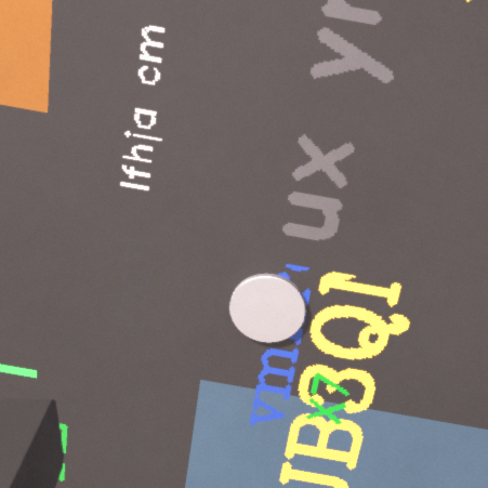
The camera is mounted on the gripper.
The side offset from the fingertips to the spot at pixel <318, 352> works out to 0.7 centimetres to the right.
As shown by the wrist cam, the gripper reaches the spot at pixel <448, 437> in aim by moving down.
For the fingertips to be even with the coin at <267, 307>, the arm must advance 7.4 centimetres.
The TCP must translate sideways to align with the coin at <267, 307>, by 0.7 centimetres to the left.
